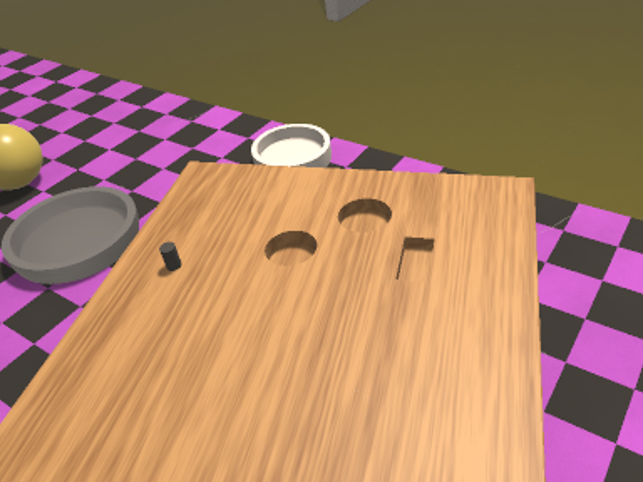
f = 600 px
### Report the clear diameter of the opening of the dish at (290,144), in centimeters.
4 centimetres

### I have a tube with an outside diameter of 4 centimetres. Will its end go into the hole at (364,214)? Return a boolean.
false

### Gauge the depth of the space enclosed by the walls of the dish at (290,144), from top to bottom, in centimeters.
1 centimetre

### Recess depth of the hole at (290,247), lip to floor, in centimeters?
1 centimetre

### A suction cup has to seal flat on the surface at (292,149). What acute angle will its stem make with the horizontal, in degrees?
90 deg

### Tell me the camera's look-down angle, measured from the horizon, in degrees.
41 deg

